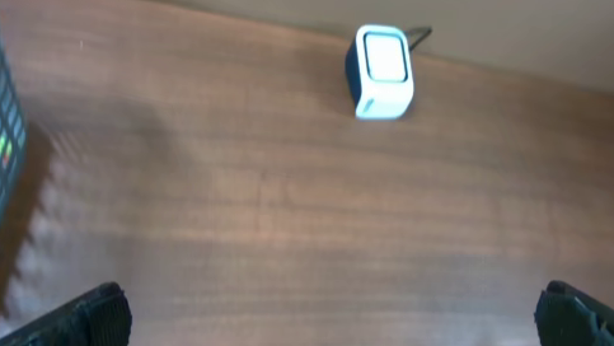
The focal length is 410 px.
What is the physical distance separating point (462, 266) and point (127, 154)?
0.47 metres

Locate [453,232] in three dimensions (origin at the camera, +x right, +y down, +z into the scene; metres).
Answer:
(0.213, 0.086, 0.589)

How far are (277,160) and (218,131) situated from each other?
0.09 meters

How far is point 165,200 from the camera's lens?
508 millimetres

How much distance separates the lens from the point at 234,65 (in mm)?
628

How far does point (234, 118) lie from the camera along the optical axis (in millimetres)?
584

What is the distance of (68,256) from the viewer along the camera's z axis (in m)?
0.46

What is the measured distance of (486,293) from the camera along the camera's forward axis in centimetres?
55.6

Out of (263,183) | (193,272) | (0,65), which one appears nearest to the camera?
(0,65)

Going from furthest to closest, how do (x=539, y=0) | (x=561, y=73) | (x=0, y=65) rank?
(x=561, y=73) → (x=539, y=0) → (x=0, y=65)

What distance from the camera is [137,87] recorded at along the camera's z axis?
0.57m

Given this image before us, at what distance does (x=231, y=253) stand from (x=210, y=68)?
281mm

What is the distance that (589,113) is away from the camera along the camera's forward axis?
79.8cm

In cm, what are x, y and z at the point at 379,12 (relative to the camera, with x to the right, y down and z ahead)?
(12.1, -26.9, 67.3)

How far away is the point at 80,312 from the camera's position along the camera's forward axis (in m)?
0.08

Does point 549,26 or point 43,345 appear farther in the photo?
point 549,26

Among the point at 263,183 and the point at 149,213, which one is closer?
the point at 149,213

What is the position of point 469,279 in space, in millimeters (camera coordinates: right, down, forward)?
(225, 146, 559)

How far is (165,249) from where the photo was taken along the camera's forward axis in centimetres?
48.2

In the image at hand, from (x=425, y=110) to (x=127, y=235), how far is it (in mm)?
484

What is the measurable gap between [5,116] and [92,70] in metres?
0.16

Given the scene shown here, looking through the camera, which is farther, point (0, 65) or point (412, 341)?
point (412, 341)

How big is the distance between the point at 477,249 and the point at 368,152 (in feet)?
0.70
